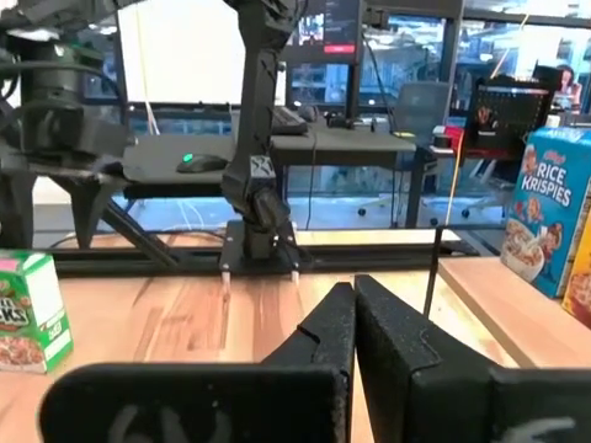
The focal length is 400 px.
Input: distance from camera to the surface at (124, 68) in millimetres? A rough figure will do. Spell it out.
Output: Three thousand twenty-eight millimetres.
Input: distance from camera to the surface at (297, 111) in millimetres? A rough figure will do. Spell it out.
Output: One thousand three hundred ninety-four millimetres.
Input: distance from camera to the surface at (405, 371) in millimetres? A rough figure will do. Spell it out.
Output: Sixty millimetres.
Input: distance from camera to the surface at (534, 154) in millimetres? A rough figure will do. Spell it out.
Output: Three hundred nineteen millimetres.
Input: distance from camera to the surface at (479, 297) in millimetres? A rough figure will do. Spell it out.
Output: Three hundred six millimetres.
